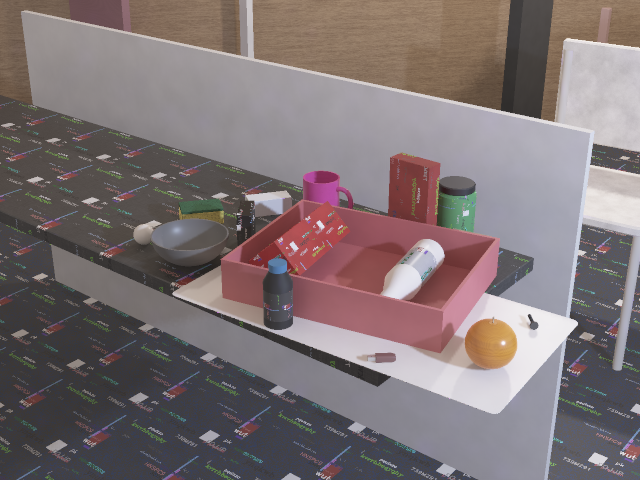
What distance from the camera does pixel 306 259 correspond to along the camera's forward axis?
1613mm

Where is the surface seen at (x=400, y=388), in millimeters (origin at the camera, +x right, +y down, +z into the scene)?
(203, 375, 2347)

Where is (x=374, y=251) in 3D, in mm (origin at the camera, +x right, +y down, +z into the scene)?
(104, 22, 1781)

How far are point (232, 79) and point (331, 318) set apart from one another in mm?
1024

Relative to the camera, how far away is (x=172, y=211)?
196.2 cm

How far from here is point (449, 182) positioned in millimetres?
1769

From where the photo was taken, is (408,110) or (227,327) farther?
(227,327)

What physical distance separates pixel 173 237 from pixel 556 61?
3.252 metres

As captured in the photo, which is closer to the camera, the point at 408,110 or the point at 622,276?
the point at 408,110

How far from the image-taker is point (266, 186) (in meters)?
2.094

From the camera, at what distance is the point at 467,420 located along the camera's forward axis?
2240mm

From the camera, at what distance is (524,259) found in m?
1.761

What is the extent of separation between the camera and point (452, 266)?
172.4 cm

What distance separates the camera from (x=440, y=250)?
66.07 inches

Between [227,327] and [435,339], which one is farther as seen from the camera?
[227,327]

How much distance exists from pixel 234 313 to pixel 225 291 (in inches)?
2.23

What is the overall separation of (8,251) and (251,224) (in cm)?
197.7
